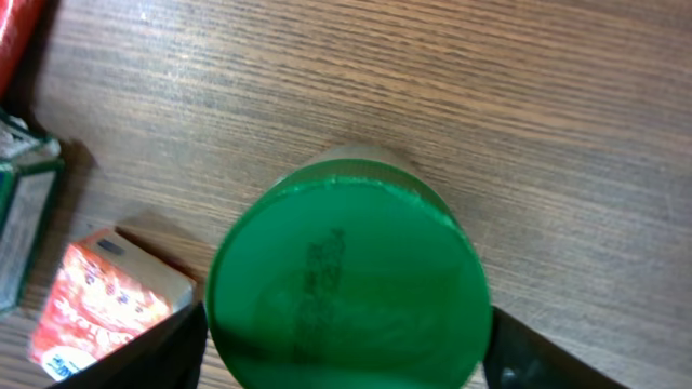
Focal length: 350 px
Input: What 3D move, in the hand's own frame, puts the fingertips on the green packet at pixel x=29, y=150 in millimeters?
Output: Should be 139 mm to the left, 24 mm up and 75 mm forward.
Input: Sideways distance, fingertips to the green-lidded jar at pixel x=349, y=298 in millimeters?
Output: Estimate: 2 mm to the right.
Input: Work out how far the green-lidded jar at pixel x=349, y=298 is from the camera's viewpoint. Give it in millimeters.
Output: Around 73 mm.
